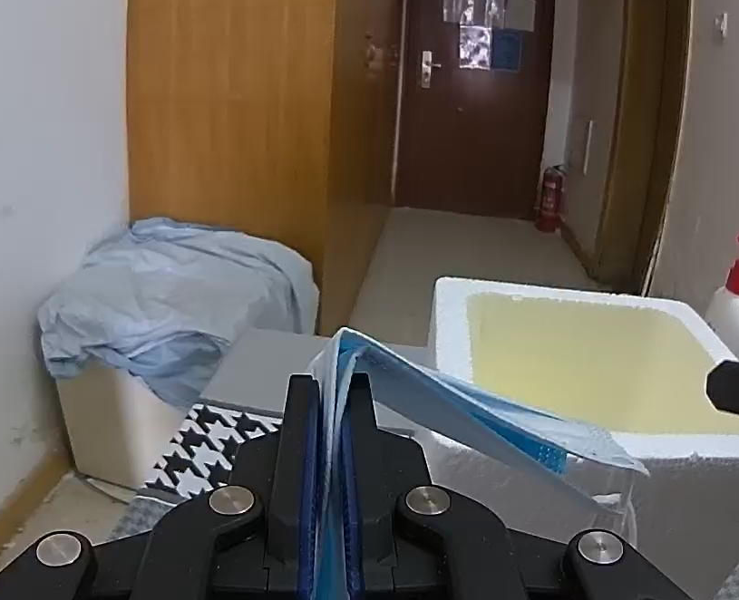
**I'm trying to figure out if the white foam box at pixel (x=667, y=486) or the covered bin at pixel (x=178, y=323) is closer to the camera. Which?**
The white foam box.

**Which has the larger distance to the camera, the blue surgical face mask at pixel (x=468, y=413) or the point at (x=235, y=36)?**
The point at (x=235, y=36).

**Any idea how far the covered bin at pixel (x=178, y=323) is from the point at (x=166, y=566)? I need it in cm.**
110.6 cm.

